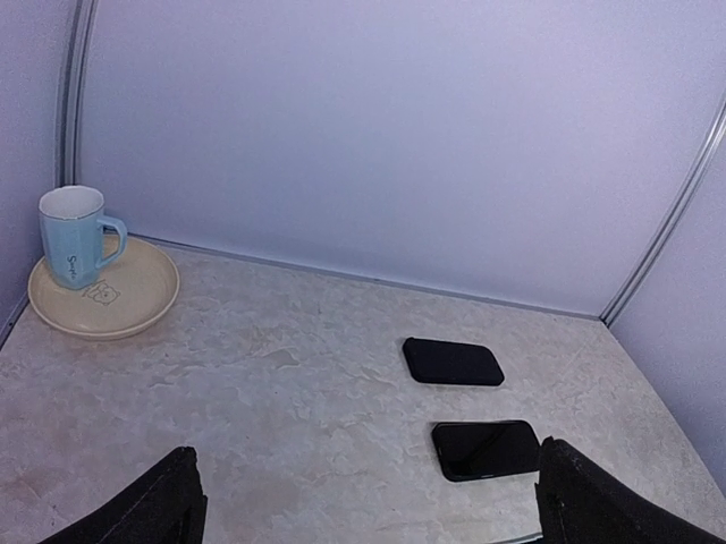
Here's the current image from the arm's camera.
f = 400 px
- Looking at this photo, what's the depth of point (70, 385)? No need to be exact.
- Approximately 32 cm.
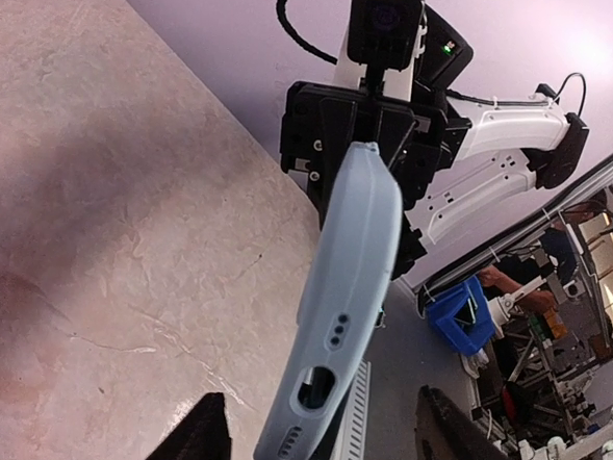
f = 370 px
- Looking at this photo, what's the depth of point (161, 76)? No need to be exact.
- Approximately 51 cm.
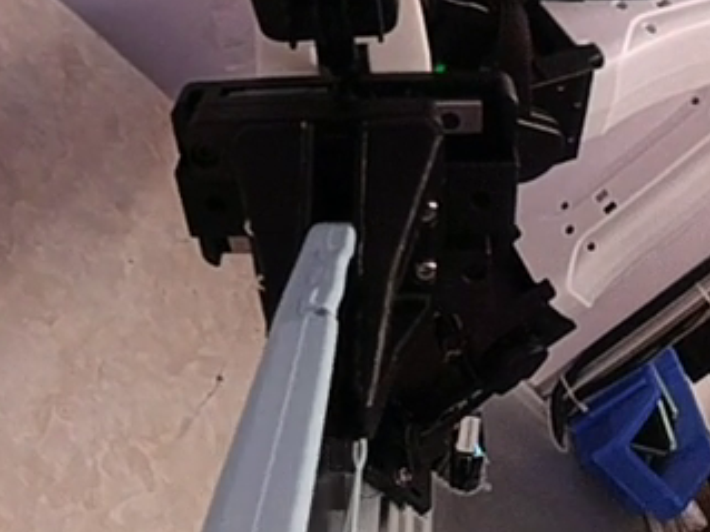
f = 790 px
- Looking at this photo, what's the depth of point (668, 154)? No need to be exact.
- Approximately 47 cm.
